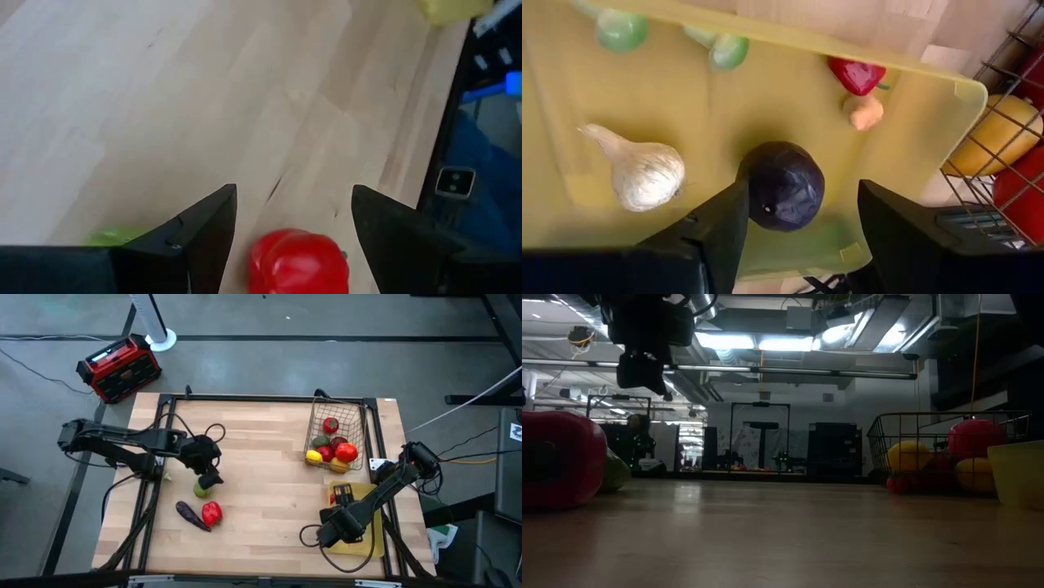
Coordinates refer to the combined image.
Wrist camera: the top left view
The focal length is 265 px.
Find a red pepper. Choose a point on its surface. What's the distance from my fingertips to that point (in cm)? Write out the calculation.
Where the fingertips would meet: at (288, 196), depth ≈ 11.0 cm
Red pepper: at (298, 261), depth ≈ 20.0 cm
Ahead = object depth - fingertip depth = 20.0 - 11.0 = 9.0 cm
Right of the fingertips ≈ 1.7 cm
Down from the fingertips ≈ 6.6 cm
Total distance = √(ahead² + right² + down²) = √(9.0² + 1.7² + 6.6²) = 11.3 cm
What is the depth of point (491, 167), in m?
0.617
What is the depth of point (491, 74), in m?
0.641
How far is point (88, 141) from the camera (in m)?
0.190
